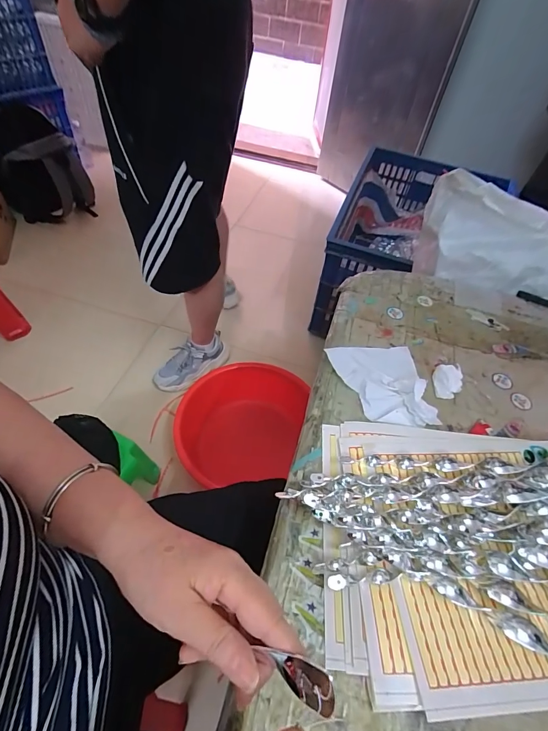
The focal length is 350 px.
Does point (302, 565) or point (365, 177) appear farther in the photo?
point (365, 177)

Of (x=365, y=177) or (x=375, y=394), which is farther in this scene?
(x=365, y=177)

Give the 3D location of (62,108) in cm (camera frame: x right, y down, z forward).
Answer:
(-109.2, -132.5, 180.2)

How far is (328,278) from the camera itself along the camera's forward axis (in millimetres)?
1251

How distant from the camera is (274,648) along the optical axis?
0.668 ft

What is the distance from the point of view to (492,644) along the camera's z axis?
290mm

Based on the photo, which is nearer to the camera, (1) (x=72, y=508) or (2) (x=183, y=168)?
(1) (x=72, y=508)

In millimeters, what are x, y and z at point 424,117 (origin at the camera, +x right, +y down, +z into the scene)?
(767, -1266, 1783)

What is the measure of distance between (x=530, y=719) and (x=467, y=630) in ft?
0.219

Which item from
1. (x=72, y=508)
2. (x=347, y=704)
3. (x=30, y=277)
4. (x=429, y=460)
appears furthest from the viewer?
(x=30, y=277)

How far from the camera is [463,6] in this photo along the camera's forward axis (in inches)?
57.94

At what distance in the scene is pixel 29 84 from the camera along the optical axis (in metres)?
1.621

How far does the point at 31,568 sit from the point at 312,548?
22.9 centimetres

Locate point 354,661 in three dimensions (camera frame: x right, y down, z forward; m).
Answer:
(0.066, 0.241, 0.284)

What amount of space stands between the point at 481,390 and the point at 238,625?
0.421 meters

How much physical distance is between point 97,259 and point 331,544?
157.8 centimetres

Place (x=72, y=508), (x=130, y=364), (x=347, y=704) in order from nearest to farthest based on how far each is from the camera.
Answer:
(x=72, y=508), (x=347, y=704), (x=130, y=364)

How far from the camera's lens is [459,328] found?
548 millimetres

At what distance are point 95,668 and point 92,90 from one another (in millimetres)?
2558

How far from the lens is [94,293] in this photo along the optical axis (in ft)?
4.732

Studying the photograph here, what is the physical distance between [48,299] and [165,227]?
95.8 cm

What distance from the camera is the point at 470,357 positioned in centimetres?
51.1

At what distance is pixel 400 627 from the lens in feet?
0.960
